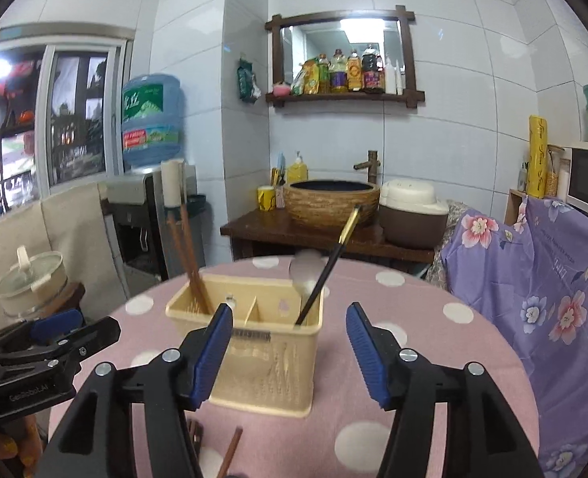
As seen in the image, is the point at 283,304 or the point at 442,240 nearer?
the point at 283,304

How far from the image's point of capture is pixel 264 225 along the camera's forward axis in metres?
0.957

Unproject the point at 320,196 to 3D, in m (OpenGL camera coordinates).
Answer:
(0.089, 0.139, -0.799)

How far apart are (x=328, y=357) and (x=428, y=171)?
1.024 meters

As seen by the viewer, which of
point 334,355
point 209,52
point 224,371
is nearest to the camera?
point 224,371

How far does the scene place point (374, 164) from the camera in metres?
1.019

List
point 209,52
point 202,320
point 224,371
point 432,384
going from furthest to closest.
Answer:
point 209,52, point 224,371, point 202,320, point 432,384

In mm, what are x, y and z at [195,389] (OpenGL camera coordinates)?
(-29, -44, -58)

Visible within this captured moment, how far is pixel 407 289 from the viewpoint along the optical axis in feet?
1.632

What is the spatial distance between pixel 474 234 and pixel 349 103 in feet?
2.680

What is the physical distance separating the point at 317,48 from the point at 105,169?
3.944ft

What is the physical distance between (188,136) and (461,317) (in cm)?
114.1

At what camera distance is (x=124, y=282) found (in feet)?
3.252

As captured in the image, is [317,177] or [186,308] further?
[317,177]

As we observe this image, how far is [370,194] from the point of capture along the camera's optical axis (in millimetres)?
827

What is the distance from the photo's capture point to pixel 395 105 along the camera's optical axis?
3.145 ft

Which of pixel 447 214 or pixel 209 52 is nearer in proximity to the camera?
pixel 447 214

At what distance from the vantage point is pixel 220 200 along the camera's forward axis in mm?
993

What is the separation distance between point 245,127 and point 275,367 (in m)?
1.050

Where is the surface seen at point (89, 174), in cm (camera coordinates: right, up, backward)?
(-93.5, 30.3, -80.3)

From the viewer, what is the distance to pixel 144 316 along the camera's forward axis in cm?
41.3

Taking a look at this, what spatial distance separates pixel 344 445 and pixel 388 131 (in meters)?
1.169

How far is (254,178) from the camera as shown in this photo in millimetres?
1158
